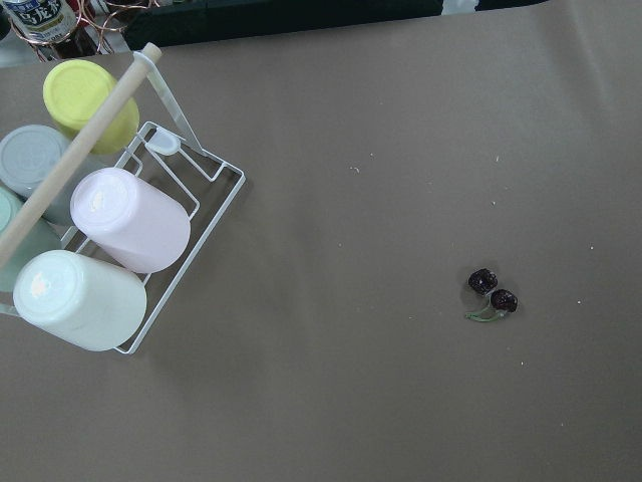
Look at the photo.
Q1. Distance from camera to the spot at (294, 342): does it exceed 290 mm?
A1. Yes

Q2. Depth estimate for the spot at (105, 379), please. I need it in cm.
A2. Approximately 47.5 cm.

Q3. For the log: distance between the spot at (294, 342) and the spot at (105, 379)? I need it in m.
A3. About 0.195 m, straight-line.

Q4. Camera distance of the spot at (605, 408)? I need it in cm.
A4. About 47.8 cm from the camera.

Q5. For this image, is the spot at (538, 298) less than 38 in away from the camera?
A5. Yes

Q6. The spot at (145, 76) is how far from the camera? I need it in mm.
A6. The depth is 373 mm.

